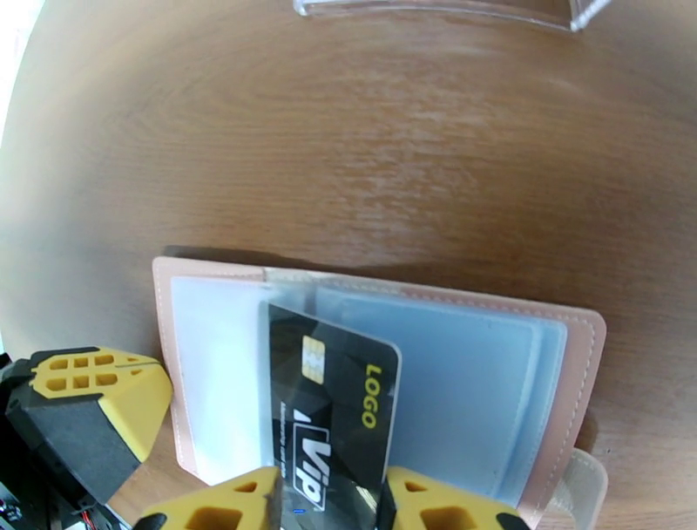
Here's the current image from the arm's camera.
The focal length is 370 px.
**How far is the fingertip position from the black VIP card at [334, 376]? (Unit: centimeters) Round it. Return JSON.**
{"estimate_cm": 3}

